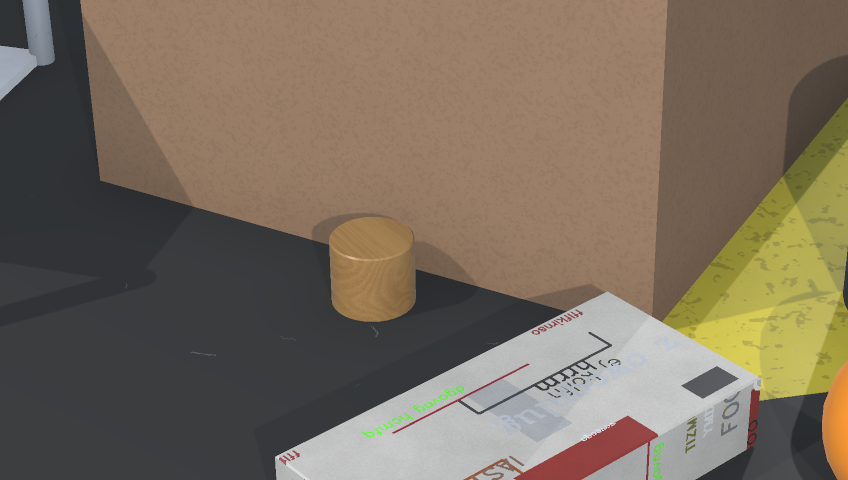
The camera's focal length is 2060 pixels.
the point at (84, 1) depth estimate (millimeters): 980
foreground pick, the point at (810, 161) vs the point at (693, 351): point at (693, 351)
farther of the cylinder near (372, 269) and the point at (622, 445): cylinder near (372, 269)
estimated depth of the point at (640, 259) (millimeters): 887
